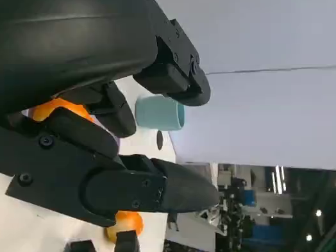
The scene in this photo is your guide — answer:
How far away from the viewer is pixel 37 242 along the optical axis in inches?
10.82

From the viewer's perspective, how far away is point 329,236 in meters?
3.692

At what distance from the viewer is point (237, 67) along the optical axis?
0.574 meters

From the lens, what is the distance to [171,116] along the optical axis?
20.70 inches

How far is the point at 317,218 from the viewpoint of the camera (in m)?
4.020

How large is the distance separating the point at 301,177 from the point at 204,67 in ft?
14.043

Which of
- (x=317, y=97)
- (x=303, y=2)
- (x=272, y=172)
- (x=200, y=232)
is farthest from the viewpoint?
(x=272, y=172)

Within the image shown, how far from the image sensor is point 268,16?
0.476 metres

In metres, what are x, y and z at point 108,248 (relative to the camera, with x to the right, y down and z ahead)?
(-0.101, 0.208, 0.419)

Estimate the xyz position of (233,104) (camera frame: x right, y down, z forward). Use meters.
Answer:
(0.168, -0.056, 0.654)

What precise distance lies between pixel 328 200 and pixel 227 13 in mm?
4169

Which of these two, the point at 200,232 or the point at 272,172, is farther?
the point at 272,172

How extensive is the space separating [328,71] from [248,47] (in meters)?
0.174

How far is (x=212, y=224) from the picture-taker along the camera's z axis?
1922 millimetres

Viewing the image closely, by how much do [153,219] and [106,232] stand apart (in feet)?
0.860

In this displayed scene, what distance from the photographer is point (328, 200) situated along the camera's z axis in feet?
12.293

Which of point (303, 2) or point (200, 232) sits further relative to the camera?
point (200, 232)

